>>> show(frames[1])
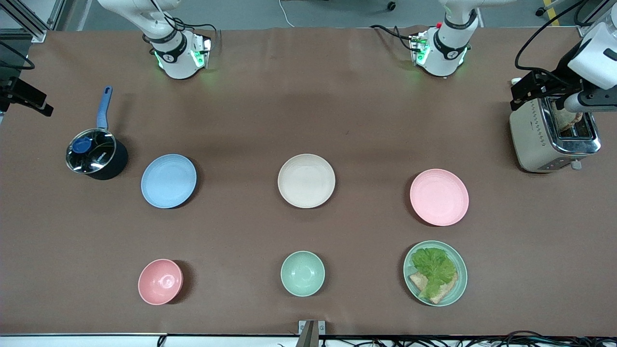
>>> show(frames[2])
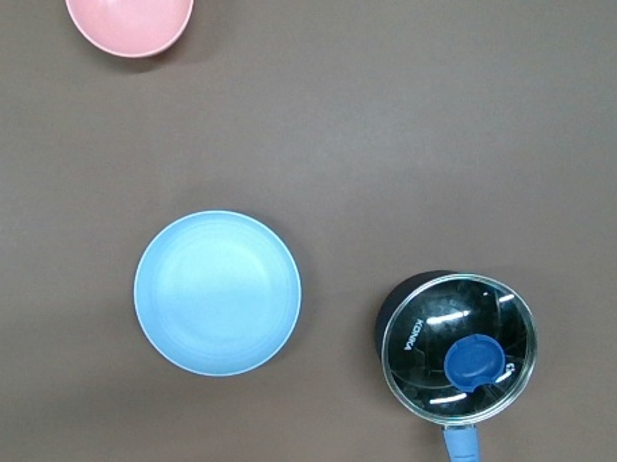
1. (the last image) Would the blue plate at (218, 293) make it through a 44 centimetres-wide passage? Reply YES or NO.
YES.
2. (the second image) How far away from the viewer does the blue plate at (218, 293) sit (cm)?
65.0 centimetres.
